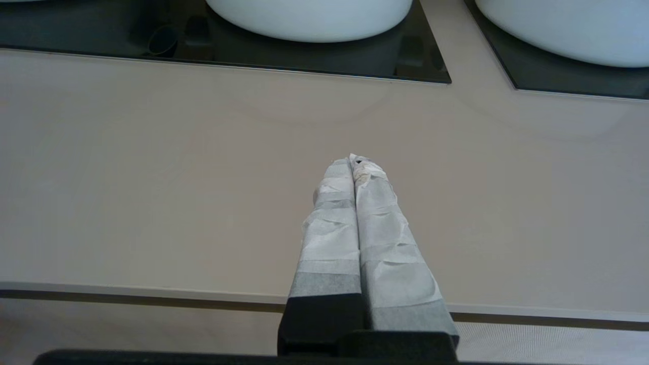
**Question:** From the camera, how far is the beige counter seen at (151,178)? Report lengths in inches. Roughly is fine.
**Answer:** Approximately 11 in.

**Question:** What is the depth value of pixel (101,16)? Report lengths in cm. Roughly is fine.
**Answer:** That's 43 cm.

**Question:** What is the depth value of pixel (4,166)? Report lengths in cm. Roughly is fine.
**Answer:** I'd say 28 cm.

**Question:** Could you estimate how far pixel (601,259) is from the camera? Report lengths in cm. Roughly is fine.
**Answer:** Close to 26 cm.

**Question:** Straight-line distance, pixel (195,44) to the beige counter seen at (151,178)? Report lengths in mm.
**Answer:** Roughly 213 mm.

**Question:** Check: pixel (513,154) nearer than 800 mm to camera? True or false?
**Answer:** True

